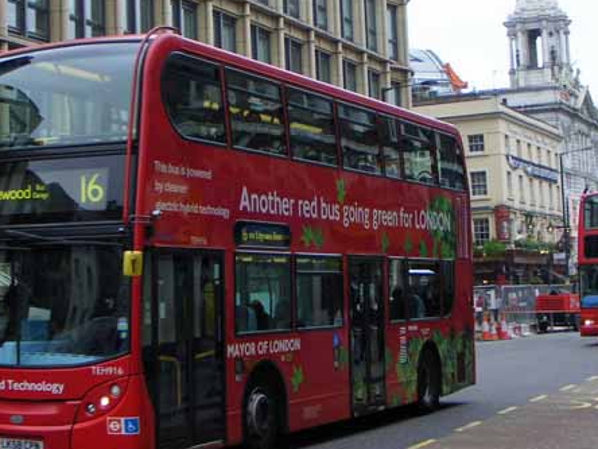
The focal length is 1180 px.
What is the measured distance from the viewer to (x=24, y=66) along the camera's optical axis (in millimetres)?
11193

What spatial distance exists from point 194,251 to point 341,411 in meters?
3.90

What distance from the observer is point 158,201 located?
10.6m

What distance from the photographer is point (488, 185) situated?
8009cm

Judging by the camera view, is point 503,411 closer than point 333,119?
No

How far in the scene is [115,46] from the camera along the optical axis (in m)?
11.0

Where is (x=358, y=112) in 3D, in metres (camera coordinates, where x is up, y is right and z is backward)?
(1.43, 0.76, -15.01)

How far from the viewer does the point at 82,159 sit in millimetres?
10544

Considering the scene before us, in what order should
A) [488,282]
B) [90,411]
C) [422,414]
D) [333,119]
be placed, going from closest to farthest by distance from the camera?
[90,411] → [333,119] → [422,414] → [488,282]

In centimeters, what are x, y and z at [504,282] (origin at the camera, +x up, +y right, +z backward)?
(-344, 1220, -7037)

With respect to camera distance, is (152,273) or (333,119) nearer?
(152,273)

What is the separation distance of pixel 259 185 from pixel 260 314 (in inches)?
54.1

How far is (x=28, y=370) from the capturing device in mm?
10473

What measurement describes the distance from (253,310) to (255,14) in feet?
97.9

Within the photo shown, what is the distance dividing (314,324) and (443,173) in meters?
4.86

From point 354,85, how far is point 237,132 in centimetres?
3558

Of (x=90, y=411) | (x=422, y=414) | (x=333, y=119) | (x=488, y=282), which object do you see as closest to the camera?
(x=90, y=411)

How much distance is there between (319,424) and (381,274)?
2494mm

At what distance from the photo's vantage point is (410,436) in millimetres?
14483

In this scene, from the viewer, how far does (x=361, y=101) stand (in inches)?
595

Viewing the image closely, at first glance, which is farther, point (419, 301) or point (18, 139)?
point (419, 301)

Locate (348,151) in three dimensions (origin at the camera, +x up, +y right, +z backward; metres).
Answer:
(0.91, 0.61, -14.65)

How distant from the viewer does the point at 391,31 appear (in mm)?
51603
